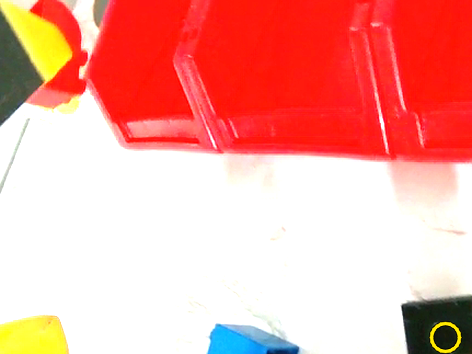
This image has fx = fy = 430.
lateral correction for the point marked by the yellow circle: right
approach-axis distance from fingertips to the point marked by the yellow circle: 6 cm
